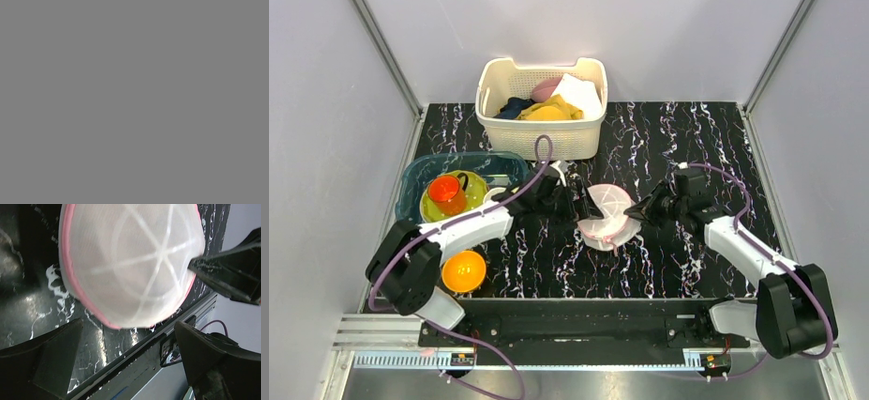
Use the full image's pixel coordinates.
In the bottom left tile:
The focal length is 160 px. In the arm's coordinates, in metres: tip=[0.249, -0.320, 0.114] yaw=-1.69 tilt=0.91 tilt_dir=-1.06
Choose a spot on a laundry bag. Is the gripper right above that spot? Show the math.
Laundry bag: pixel (130, 265)
Spot straight below the gripper: (104, 311)
Error right in the image ~ 0.019 m
Error up in the image ~ 0.050 m
Image right, in the arm's axes = (cos(yaw), sin(yaw)) = (cos(-1.69), sin(-1.69)) = (-0.119, -0.993)
Image up, in the arm's axes = (-sin(yaw), cos(yaw)) = (0.993, -0.119)
Move = error right * image right + error up * image up = 0.019 * (-0.119, -0.993) + 0.050 * (0.993, -0.119) = (0.047, -0.025) m
New position = tip + move = (0.249, -0.320) + (0.047, -0.025) = (0.296, -0.345) m
Distance to move = sqrt(0.047**2 + (-0.025)**2) = 0.053 m
Lined up (within 0.02 m)? 0.053 >= 0.02, so no
